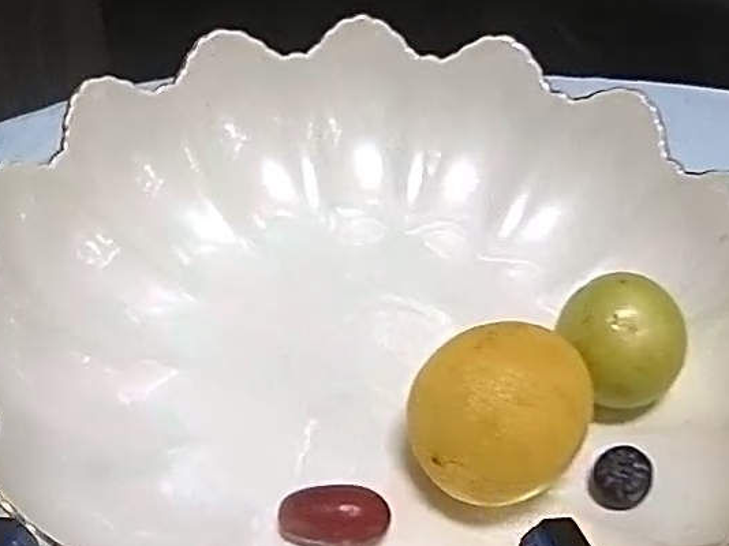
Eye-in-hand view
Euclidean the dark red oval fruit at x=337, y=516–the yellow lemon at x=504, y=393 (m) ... 0.06
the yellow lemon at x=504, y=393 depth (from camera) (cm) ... 23
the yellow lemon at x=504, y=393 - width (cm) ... 6
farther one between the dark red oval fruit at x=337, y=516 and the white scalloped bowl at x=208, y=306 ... white scalloped bowl
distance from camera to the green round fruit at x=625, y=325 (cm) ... 26
